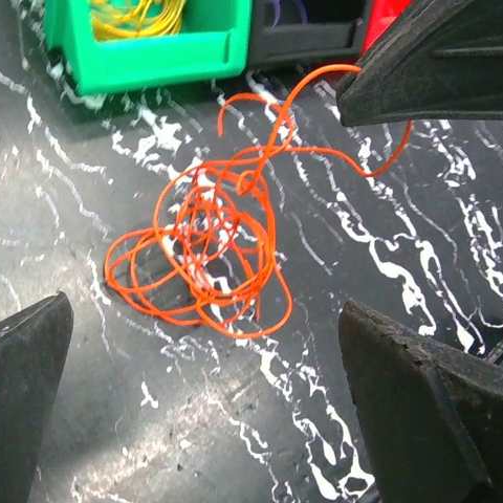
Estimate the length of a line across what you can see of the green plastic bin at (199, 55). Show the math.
Actual size ≈ 13.2 cm
Edge pixels: (48, 47), (247, 47)
Size in the image = 247 − 48 = 199 px
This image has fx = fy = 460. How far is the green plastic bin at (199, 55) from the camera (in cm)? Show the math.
Depth = focal length × actual size ÷ size in the image = 460 × 13.2 ÷ 199 = 30.5 cm
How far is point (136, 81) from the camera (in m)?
0.279
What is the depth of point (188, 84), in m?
0.335
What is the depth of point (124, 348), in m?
0.262
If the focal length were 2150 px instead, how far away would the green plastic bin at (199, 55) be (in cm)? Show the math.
Depth = focal length × actual size ÷ size in the image = 2150 × 13.2 ÷ 199 = 142.6 cm
